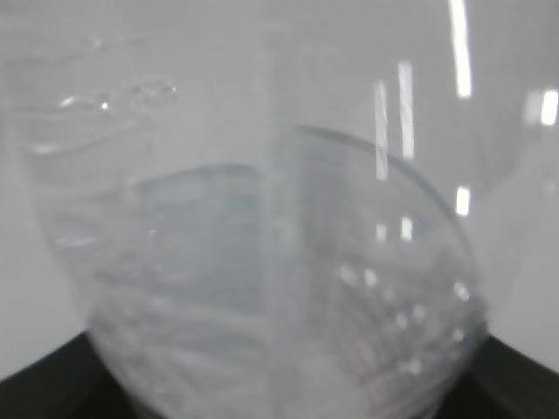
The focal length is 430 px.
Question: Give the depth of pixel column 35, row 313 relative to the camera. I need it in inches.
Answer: About 14.5 inches.

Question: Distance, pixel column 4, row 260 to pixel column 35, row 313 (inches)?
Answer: About 2.3 inches.

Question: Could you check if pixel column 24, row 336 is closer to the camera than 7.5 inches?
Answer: Nope.

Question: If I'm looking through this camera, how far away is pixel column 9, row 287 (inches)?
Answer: About 14.9 inches.

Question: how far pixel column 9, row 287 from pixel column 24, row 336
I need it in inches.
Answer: About 1.8 inches.

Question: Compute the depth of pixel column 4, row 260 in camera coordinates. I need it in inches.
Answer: About 15.1 inches.

